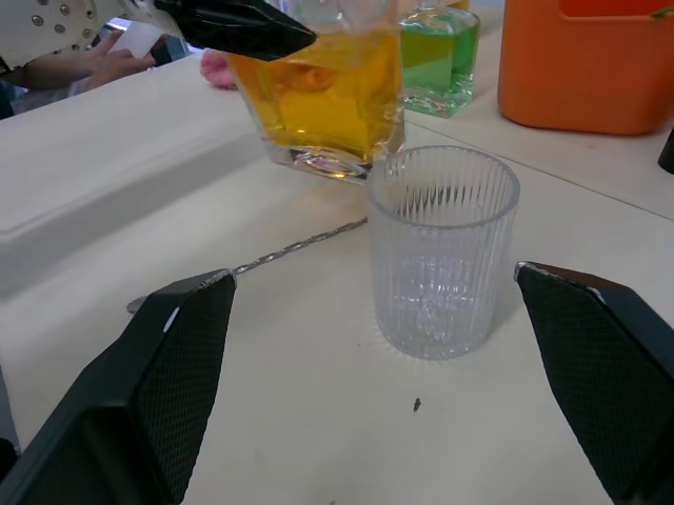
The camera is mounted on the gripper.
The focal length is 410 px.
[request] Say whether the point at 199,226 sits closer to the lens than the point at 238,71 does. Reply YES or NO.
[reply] NO
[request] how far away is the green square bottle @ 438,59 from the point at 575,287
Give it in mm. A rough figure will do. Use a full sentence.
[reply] Measured in 3D, the distance from the point at 575,287 to the green square bottle @ 438,59 is 379 mm.
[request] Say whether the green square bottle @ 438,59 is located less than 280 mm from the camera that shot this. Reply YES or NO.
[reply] NO
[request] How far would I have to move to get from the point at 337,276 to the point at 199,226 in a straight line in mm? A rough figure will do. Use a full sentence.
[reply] The distance separating the point at 337,276 and the point at 199,226 is roughly 129 mm.
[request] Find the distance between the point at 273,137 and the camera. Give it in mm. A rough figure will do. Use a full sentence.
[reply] The z-distance from the camera to the point at 273,137 is 285 mm.
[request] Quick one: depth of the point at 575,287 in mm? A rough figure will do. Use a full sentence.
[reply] Relative to the camera, the point at 575,287 sits at a depth of 78 mm.
